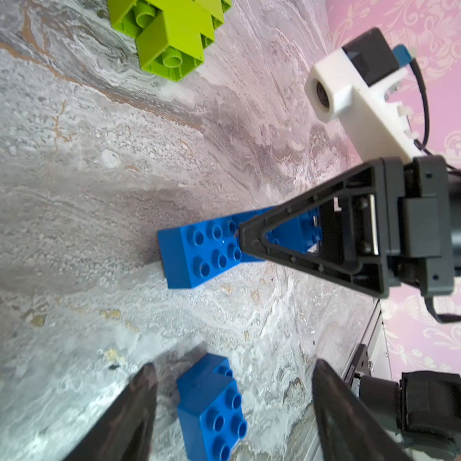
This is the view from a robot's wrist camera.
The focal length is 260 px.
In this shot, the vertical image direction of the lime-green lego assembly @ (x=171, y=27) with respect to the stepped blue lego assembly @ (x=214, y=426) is up.
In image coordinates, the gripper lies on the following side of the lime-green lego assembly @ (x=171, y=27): right.
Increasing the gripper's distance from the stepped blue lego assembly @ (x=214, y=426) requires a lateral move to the right.
